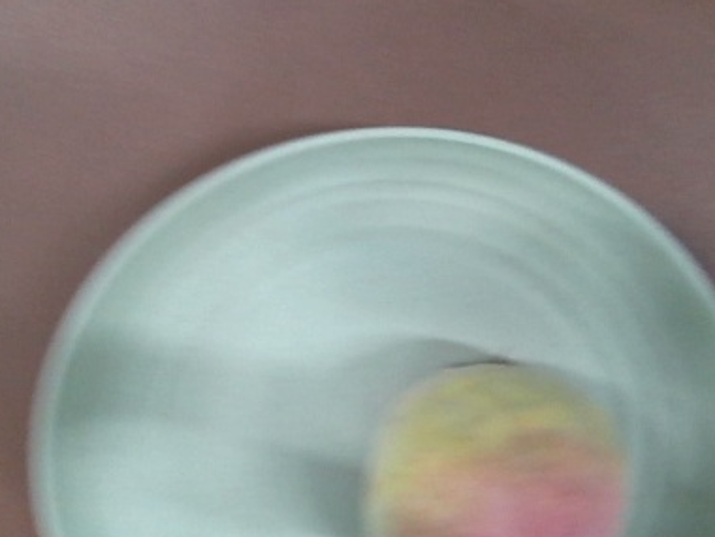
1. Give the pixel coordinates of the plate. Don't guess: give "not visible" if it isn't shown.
(x=221, y=424)
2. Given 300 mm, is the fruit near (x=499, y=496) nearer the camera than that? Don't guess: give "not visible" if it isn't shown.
yep
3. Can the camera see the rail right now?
nope
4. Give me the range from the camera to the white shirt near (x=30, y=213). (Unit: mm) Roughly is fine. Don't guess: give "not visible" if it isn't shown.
not visible
